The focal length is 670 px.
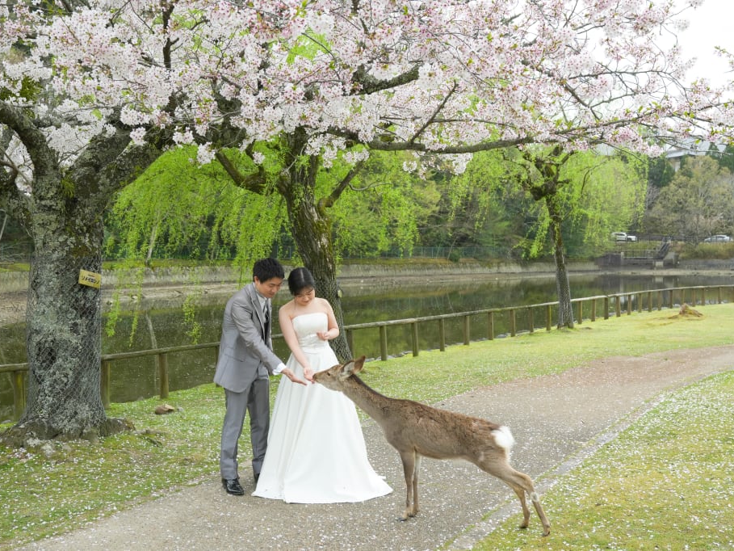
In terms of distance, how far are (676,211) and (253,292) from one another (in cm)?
6289

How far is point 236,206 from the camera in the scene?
10.8 metres

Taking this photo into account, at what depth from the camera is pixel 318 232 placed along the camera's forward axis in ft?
35.6

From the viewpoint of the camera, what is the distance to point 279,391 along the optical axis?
5.43 metres

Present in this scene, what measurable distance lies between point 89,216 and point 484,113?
173 inches

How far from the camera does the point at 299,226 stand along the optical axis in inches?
423

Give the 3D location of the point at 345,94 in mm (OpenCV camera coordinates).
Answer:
(-236, -1953, 7288)

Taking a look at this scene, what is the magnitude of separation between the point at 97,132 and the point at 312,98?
3255 millimetres

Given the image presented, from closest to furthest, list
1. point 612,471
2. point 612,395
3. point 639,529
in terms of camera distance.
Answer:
point 639,529, point 612,471, point 612,395

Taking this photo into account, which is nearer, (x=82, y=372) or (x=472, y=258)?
(x=82, y=372)

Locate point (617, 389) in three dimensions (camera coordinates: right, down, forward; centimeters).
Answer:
(364, 165, 983)

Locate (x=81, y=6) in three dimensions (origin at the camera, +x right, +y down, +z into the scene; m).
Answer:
(-3.10, -2.91, 7.27)

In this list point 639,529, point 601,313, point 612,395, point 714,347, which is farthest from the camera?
point 601,313

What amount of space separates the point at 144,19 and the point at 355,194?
6165 mm

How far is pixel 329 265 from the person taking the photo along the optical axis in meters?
11.0

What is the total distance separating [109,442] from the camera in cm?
657

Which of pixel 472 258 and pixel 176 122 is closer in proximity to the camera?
pixel 176 122

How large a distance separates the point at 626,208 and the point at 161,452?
2741 cm

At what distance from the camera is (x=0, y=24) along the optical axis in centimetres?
719

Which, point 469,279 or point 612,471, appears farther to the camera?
point 469,279

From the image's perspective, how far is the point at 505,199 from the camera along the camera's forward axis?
154 ft

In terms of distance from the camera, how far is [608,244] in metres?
55.4

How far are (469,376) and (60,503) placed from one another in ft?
23.9
